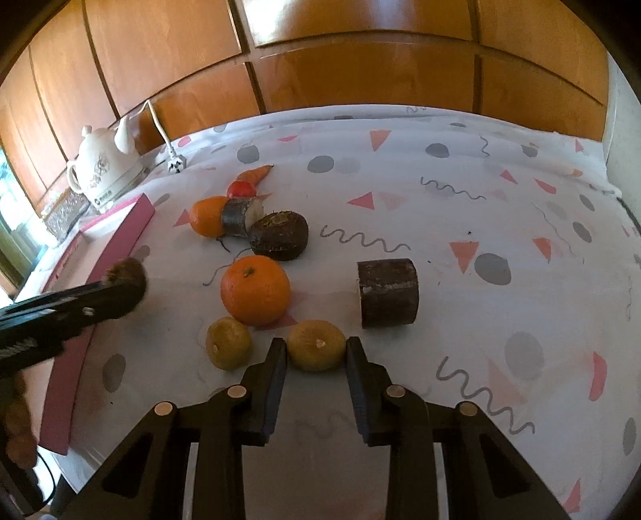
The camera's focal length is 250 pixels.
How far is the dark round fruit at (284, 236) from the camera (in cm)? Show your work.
True span ≈ 4.2 cm
Opposite edges: (248, 236), (308, 236)
Span in pixels = 308 - 248 = 60 px
Depth = focal length × true span / span in pixels = 250 × 4.2 / 60 = 17.5 cm
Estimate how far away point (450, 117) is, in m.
0.29
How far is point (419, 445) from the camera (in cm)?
5.2
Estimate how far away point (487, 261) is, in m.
0.14
